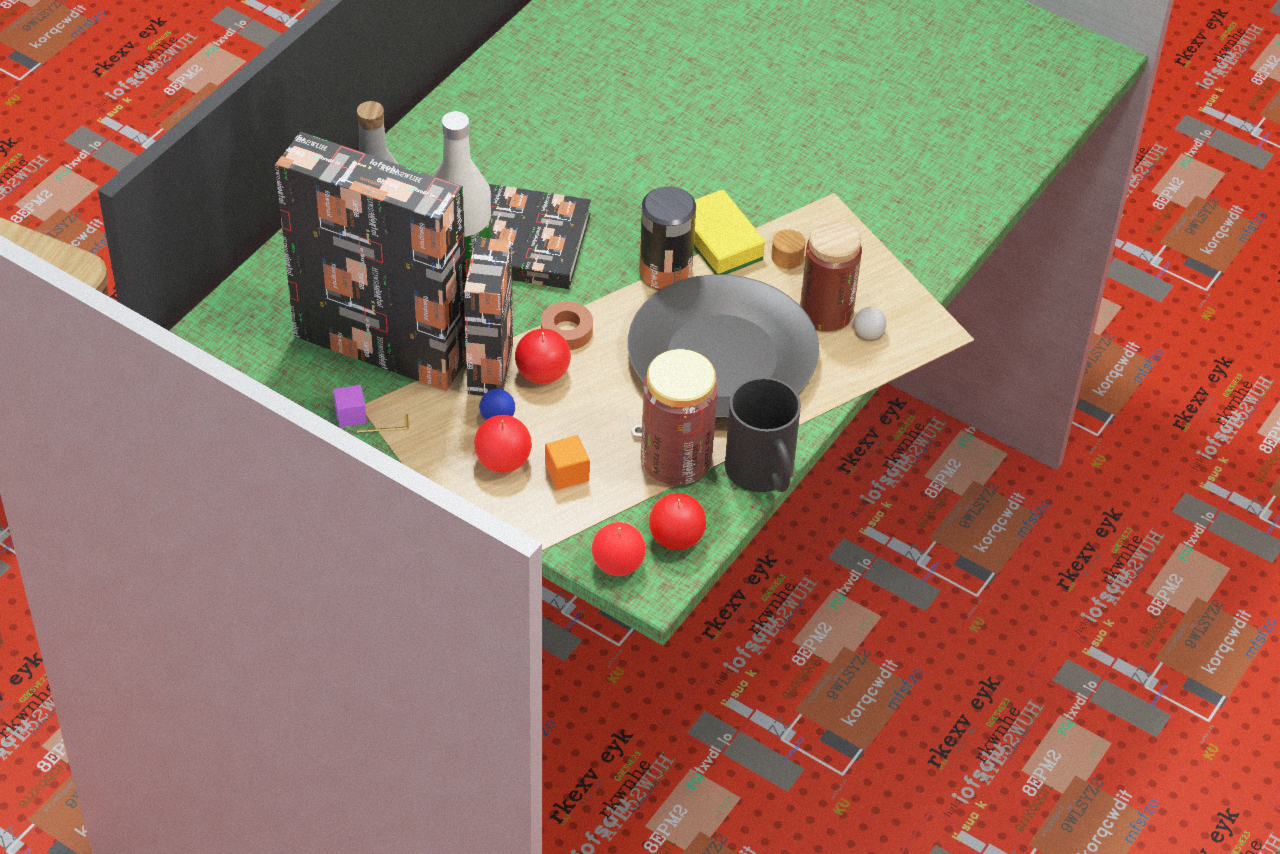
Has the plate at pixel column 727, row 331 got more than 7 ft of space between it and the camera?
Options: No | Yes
Yes
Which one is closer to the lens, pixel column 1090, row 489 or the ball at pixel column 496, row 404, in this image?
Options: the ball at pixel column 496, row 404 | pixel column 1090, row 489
the ball at pixel column 496, row 404
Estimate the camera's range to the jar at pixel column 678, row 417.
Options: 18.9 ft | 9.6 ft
9.6 ft
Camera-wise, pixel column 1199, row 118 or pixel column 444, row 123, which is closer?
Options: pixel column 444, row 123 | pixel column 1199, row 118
pixel column 444, row 123
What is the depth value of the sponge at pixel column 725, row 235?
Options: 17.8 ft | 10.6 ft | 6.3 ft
10.6 ft
